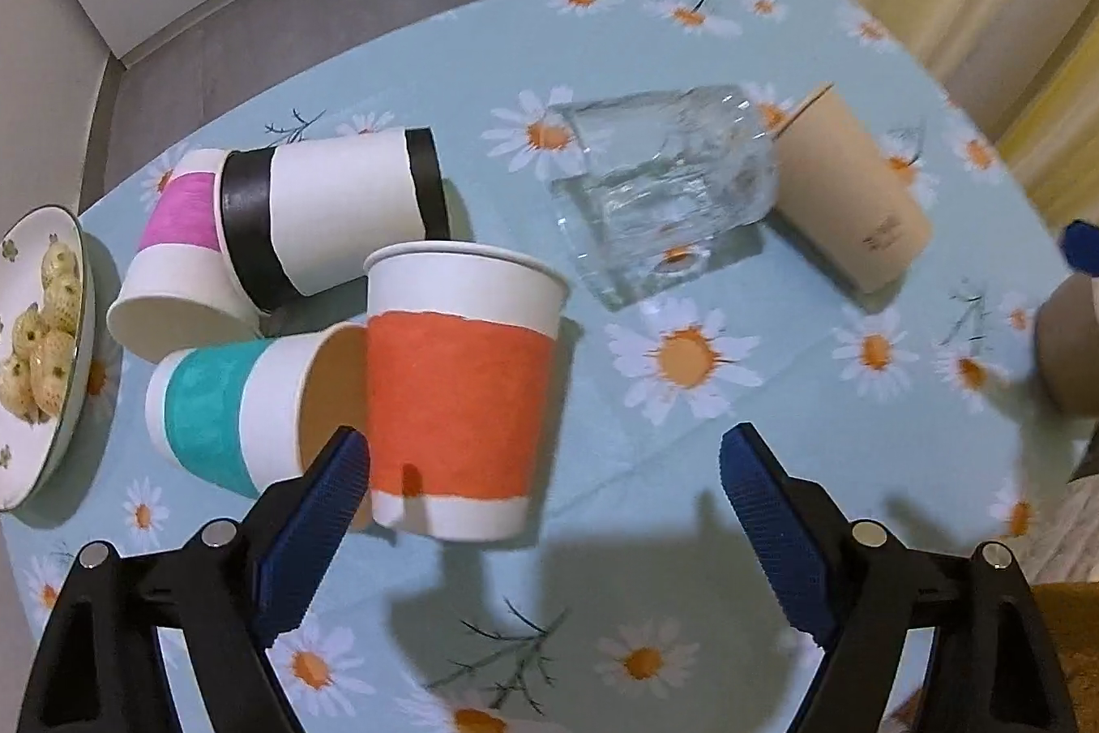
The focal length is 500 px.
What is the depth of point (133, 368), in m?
0.204
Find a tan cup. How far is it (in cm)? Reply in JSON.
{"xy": [837, 194], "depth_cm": 19.1}
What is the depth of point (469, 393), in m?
0.147
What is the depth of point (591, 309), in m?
0.221
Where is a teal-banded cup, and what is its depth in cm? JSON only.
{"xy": [243, 417], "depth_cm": 13.4}
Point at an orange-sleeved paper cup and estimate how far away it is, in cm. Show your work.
Position in the image: (463, 322)
Edges: (367, 375), (545, 407)
Apparent span = √((545 - 367)² + (407 - 375)²) = 181 px
Real span ≈ 5.9 cm
Depth = focal length × real span / apparent span = 500 × 5.9 / 181 = 16.3 cm
